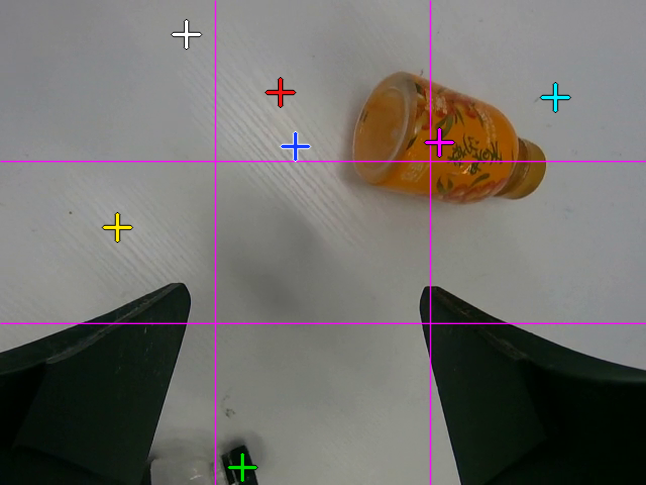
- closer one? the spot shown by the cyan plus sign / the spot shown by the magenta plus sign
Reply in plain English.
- The spot shown by the magenta plus sign, by the look of it.
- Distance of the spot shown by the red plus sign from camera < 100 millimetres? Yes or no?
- no
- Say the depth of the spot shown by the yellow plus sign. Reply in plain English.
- Its depth is about 243 millimetres.
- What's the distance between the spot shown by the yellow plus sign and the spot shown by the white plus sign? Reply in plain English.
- roughly 123 millimetres
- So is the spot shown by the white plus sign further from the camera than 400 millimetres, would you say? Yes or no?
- no
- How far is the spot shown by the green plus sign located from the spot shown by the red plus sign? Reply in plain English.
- Straight line: 245 millimetres.
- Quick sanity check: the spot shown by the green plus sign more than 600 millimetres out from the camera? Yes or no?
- no
